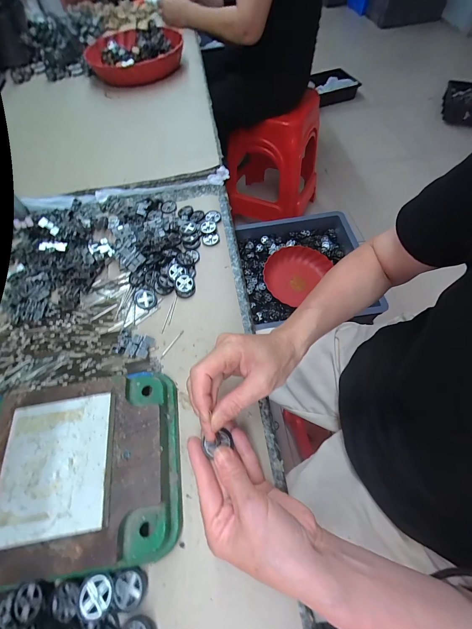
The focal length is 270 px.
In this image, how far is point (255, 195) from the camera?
5.202ft

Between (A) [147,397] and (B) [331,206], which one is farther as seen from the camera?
(B) [331,206]

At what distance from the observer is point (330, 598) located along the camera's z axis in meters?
0.180

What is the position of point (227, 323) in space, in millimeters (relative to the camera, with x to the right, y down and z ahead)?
(-11, 12, 352)

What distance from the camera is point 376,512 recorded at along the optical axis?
35.3 centimetres

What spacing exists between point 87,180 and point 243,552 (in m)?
1.106

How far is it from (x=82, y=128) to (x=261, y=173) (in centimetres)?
90.2

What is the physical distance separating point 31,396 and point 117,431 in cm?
10.4

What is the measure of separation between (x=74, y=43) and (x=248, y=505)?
1.114 metres

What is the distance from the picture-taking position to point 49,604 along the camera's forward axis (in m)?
0.222

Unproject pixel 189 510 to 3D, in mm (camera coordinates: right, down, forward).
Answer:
(-45, 189, 258)

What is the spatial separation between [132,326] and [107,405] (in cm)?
12.2

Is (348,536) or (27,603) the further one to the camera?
(348,536)

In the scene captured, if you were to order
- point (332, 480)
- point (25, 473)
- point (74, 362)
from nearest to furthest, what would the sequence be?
point (25, 473) < point (74, 362) < point (332, 480)

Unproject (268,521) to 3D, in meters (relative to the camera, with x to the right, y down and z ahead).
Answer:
(0.023, 0.151, 0.195)

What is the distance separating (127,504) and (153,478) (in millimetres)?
27

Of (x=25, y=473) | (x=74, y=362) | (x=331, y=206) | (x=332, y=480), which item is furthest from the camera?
(x=331, y=206)

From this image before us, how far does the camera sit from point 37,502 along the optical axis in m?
0.221

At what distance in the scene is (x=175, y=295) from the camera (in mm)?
373

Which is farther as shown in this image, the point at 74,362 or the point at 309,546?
the point at 74,362

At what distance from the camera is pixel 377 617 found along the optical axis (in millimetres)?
181

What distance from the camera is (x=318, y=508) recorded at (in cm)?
38.5

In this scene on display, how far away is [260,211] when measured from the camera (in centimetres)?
123.3
